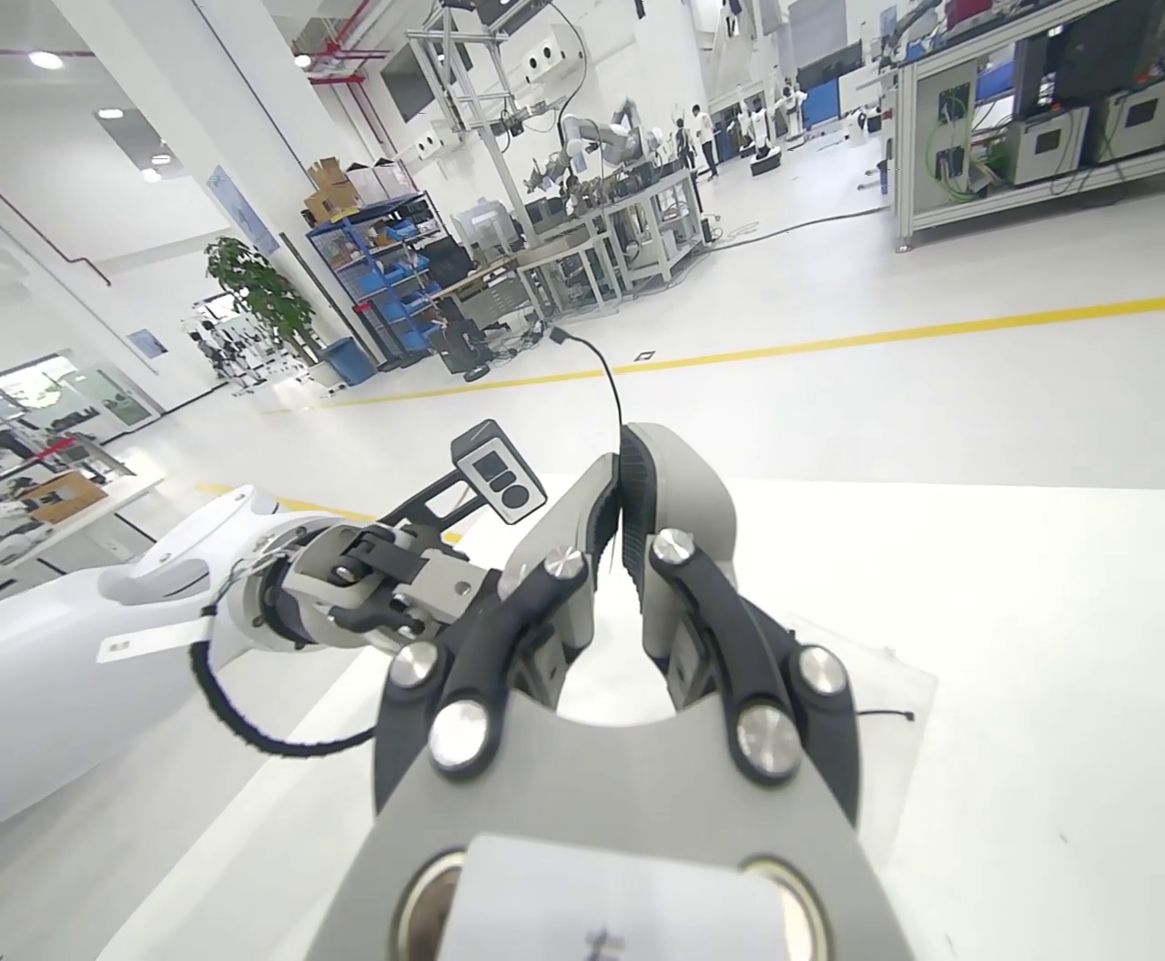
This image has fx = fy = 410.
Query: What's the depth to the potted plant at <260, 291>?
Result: 429.6 cm
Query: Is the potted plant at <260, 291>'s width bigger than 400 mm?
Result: yes
